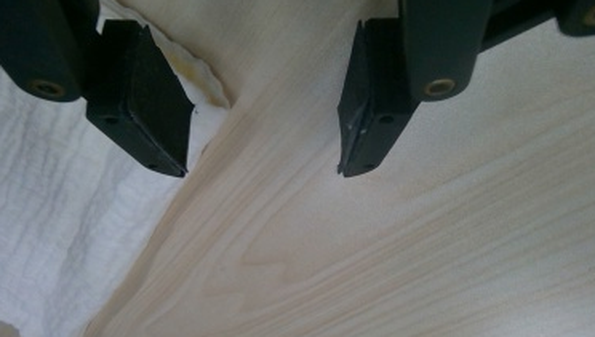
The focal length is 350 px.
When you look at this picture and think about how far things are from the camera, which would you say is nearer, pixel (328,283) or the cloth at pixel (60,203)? Pixel (328,283)
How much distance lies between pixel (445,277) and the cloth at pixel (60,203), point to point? Approximately 20.6 cm
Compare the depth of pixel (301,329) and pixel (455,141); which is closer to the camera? Pixel (455,141)
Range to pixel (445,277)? Approximately 14.7 cm
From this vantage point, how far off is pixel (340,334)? Approximately 18.2 cm
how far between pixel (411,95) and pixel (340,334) Approximately 15.3 cm
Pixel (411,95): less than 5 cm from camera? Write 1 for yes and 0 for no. 0
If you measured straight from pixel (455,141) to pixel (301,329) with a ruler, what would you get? Approximately 13.1 cm
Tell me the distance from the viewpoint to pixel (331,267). Approximately 16.3 cm
